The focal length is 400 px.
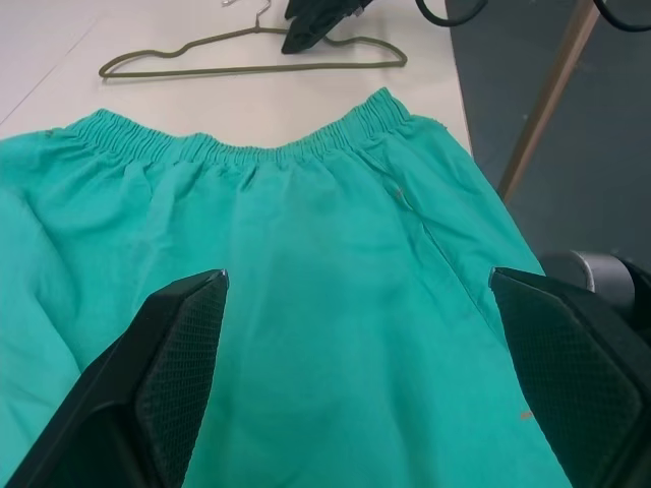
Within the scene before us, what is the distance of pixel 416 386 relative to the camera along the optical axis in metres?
0.17

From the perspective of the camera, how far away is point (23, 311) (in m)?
0.19

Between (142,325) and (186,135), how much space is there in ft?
0.81

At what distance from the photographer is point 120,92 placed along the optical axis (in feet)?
1.06

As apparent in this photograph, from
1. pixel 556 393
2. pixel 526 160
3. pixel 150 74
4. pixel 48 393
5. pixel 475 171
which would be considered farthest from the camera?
pixel 526 160

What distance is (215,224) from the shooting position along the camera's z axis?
0.745 feet

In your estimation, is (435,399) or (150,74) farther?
(150,74)

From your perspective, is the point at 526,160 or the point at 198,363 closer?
the point at 198,363

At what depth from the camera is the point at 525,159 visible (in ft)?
2.46

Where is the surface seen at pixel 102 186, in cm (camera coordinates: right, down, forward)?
(-14.1, -3.8, 25.0)

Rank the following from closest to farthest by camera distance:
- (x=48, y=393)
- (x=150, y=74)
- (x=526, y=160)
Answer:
(x=48, y=393) → (x=150, y=74) → (x=526, y=160)

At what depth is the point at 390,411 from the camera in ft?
0.56

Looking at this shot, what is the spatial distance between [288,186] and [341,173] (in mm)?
33

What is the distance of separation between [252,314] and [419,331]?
0.08m

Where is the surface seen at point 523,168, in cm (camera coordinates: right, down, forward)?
(37.7, -15.0, 76.7)

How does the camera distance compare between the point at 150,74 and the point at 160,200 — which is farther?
the point at 150,74

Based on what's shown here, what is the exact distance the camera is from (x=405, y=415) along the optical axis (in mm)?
169

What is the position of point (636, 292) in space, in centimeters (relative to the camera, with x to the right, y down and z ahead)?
(26.2, 3.9, 33.6)

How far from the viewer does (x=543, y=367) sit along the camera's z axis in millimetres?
80

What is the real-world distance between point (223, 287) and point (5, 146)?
0.774 ft

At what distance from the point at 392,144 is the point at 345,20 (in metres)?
0.21

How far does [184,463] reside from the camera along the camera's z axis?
7.4 cm

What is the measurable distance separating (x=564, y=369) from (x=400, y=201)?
16.3cm
